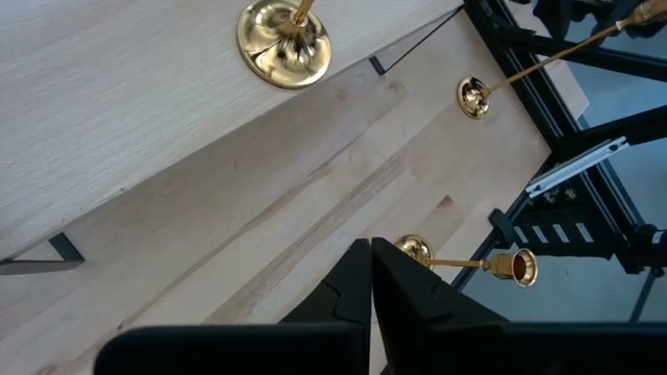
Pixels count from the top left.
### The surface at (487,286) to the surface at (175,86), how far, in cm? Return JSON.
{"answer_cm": 47.8}

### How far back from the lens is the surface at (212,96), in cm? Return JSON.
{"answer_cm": 21.0}

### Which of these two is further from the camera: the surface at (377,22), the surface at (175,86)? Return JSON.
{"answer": "surface at (377,22)"}

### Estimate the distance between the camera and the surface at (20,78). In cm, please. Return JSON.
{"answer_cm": 17.1}

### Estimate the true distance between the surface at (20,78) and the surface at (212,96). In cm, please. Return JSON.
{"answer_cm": 9.3}

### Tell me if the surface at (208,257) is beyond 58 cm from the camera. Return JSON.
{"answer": false}

